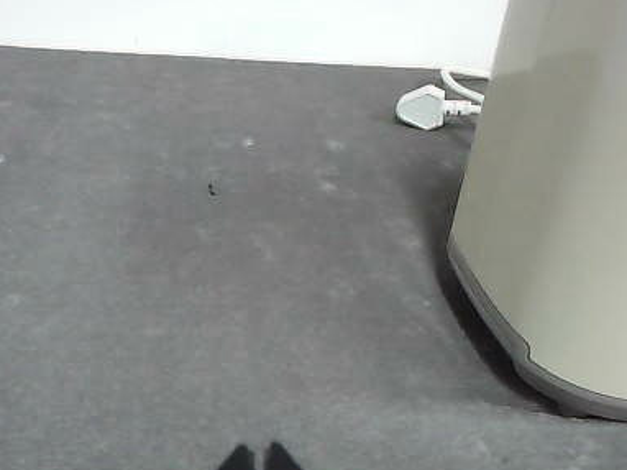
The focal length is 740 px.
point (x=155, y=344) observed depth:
33.6 centimeters
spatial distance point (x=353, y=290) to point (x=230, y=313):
7.0 centimeters
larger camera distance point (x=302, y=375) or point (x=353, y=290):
point (x=353, y=290)
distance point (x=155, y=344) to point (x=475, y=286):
15.3 centimeters
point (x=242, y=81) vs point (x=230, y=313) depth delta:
31.1 centimeters
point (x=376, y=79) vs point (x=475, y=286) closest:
point (x=475, y=286)
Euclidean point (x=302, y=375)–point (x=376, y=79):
44.5 centimeters
